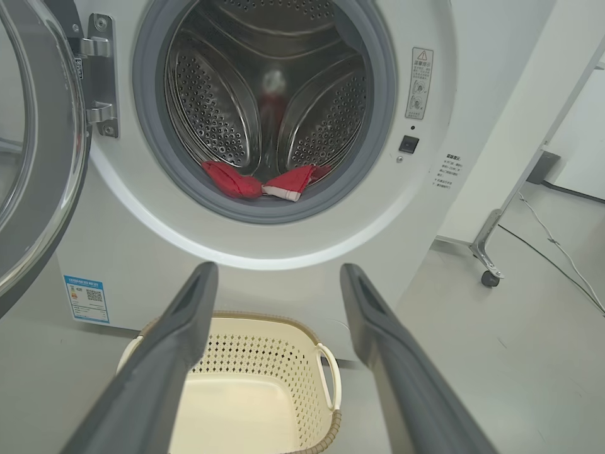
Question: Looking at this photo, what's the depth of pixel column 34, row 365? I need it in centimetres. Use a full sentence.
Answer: The distance between the lens and pixel column 34, row 365 is 47.7 centimetres.

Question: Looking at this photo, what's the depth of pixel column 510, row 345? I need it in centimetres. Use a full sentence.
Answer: The distance between the lens and pixel column 510, row 345 is 86.2 centimetres.

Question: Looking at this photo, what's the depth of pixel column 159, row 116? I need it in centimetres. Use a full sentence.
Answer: The distance between the lens and pixel column 159, row 116 is 40.0 centimetres.

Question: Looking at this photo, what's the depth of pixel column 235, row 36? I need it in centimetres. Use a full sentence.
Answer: The distance between the lens and pixel column 235, row 36 is 63.0 centimetres.

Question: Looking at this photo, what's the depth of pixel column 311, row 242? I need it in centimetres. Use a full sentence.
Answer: The distance between the lens and pixel column 311, row 242 is 48.8 centimetres.

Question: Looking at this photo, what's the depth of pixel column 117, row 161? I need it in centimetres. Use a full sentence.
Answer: The distance between the lens and pixel column 117, row 161 is 41.2 centimetres.

